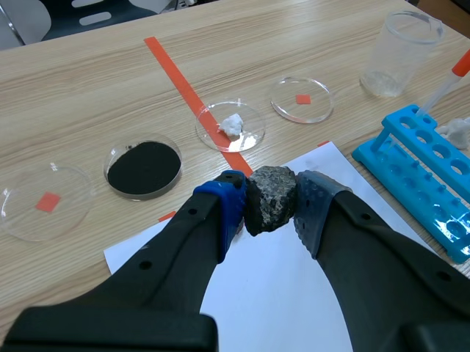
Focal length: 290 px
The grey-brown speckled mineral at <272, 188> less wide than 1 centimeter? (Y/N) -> N
